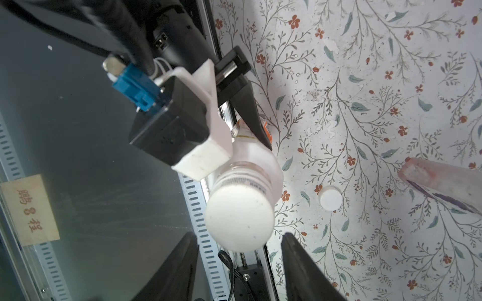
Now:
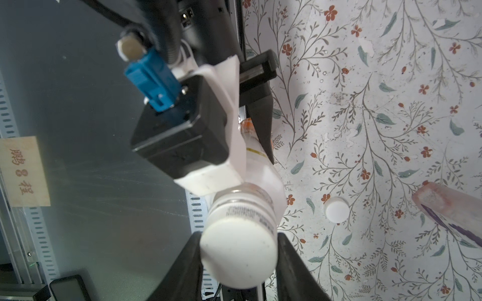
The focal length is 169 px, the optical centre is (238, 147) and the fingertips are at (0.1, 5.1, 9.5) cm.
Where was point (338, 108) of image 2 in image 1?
[315, 104]
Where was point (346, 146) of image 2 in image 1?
[329, 137]
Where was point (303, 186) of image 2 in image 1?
[296, 181]
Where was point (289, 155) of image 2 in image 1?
[277, 154]
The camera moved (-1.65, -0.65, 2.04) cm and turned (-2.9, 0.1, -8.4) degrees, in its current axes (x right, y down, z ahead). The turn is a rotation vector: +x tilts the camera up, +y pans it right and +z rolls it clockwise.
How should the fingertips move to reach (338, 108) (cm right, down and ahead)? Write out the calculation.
Match in image 1: (315, 104)
Lens distortion: small
Without the rotation = (315, 104) rotated by (2.9, -0.1, 8.4) degrees = (322, 107)
Parallax in x = 322 − 338 = -16 px
Pixels from centre = 322 − 238 = 84 px
Depth = (focal length × move right − pixels from centre × move ahead) / parallax = (169 × (-1.65) − 84 × 2.04) / (-16) = (-278.85 − 171.36) / (-16) = -450.21 / (-16) = 28.1 cm
Right of the camera ≈ 16.5 cm
Down from the camera ≈ -6.0 cm
Offset = (right, down, depth) − fingertips = (16.5, -6.0, 28.1) − (0.1, 5.1, 9.5) = (16.4, -11.1, 18.6) cm
Would the fingertips close on that exact spot? no
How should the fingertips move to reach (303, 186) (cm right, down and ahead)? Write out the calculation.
Match in image 1: (296, 181)
Lens distortion: small
Without the rotation = (296, 181) rotated by (2.9, -0.1, 8.4) degrees = (290, 180)
Parallax in x = 290 − 303 = -13 px
Pixels from centre = 290 − 238 = 52 px
Depth = (focal length × move right − pixels from centre × move ahead) / parallax = (169 × (-1.65) − 52 × 2.04) / (-13) = (-278.85 − 106.08) / (-13) = -384.93 / (-13) = 29.6 cm
Right of the camera ≈ 11.4 cm
Down from the camera ≈ 6.4 cm
Offset = (right, down, depth) − fingertips = (11.4, 6.4, 29.6) − (0.1, 5.1, 9.5) = (11.3, 1.3, 20.1) cm
Would the fingertips close on that exact spot? no
